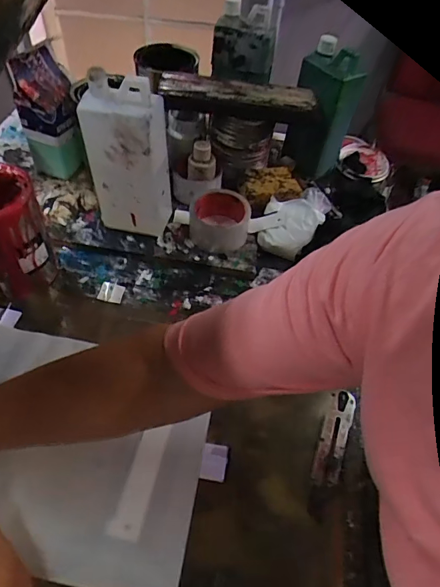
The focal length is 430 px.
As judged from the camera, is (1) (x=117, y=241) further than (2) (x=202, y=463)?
Yes

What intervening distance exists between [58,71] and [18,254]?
1.024 ft

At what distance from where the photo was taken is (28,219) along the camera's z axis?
52.4cm

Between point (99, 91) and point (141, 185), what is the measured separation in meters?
0.13

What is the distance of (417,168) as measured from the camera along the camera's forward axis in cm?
136.8

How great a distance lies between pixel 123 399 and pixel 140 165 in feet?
1.10

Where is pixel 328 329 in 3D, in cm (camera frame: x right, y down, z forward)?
(7.2, 2.4, 28.5)

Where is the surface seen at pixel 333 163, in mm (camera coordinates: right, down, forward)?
(214, -245, 805)

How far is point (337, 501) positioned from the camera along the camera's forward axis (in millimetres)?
454

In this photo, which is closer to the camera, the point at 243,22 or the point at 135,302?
the point at 135,302

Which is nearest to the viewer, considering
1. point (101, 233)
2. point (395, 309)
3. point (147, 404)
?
point (395, 309)

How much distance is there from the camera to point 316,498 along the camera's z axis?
1.494ft

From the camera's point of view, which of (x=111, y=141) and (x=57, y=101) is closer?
(x=111, y=141)

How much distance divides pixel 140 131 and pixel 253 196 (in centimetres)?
22.6

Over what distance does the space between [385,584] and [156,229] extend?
530 millimetres

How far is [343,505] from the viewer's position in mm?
454

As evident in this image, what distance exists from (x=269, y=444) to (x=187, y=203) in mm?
400

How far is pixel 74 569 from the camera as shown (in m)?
0.40

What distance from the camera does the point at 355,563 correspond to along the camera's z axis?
16.71 inches

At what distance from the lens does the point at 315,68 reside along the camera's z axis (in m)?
0.69

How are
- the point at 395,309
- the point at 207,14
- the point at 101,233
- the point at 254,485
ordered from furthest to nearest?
1. the point at 207,14
2. the point at 101,233
3. the point at 254,485
4. the point at 395,309

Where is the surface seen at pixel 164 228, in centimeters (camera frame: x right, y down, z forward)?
(-8.8, -10.3, 68.1)

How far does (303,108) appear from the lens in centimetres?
68.1
